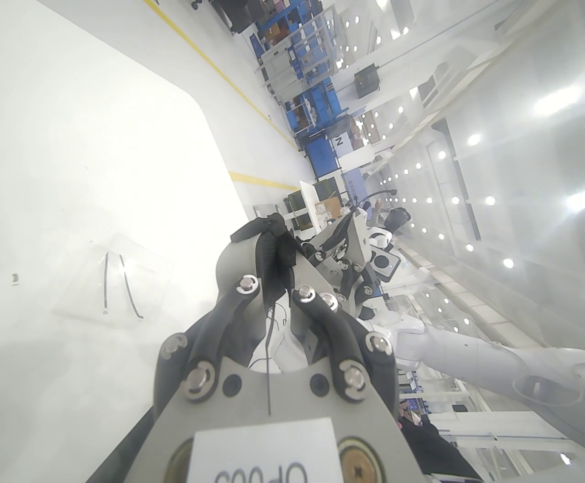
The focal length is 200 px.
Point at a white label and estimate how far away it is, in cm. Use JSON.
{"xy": [299, 452], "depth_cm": 4.8}
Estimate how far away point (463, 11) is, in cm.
356.1
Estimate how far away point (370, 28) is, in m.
4.630
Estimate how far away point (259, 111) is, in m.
3.660
